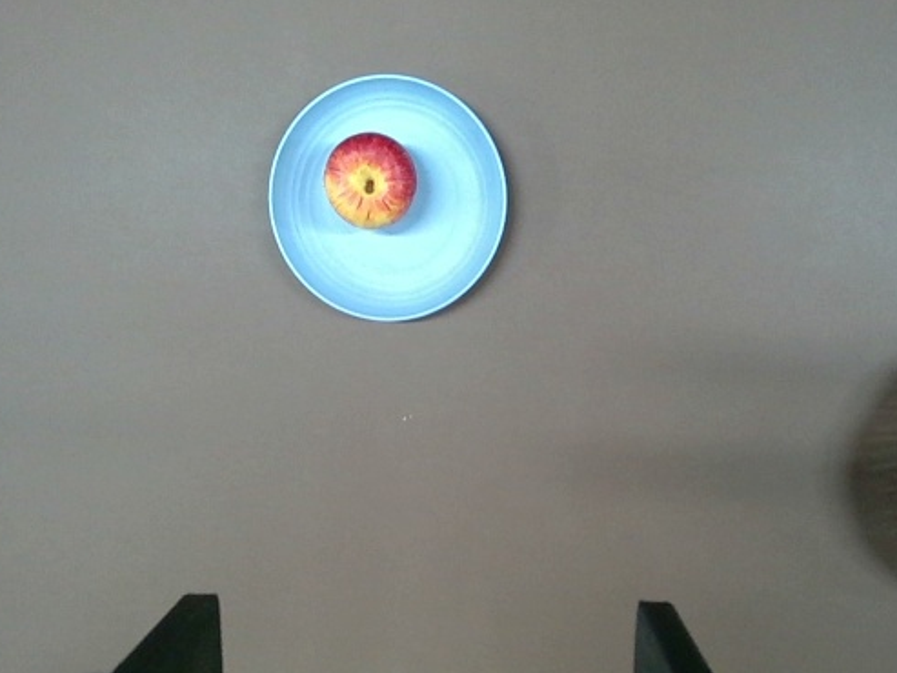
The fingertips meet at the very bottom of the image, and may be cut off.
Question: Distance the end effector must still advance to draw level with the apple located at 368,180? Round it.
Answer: 40 centimeters.

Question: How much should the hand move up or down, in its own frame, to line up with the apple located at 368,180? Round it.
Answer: Up by 18 centimeters.

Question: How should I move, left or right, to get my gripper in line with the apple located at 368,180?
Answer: Left.

